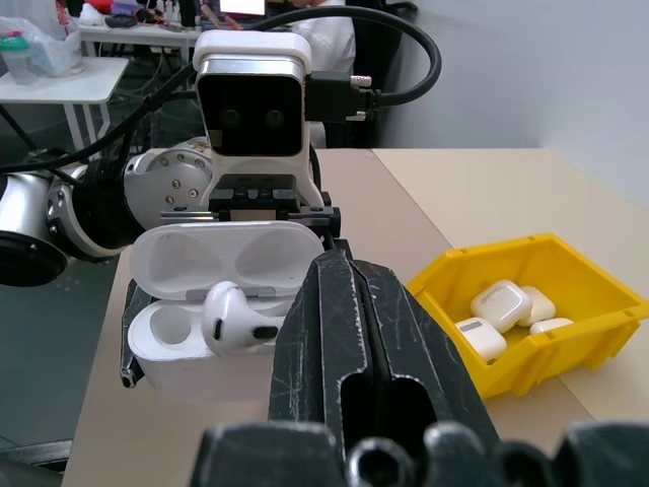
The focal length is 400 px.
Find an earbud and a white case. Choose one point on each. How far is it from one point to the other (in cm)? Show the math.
Earbud: pixel (233, 327), depth ≈ 11.4 cm
White case: pixel (181, 259), depth ≈ 13.0 cm
Gap in the image plane ≈ 2.8 cm
Depth gap = 13.0 - 11.4 = 1.6 cm
Total distance = √(gap in the image plane² + depth gap²) = √(2.8² + 1.6²) = 3.2 cm
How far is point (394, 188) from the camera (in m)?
0.619
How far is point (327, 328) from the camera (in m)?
0.064
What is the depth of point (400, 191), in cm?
61.4
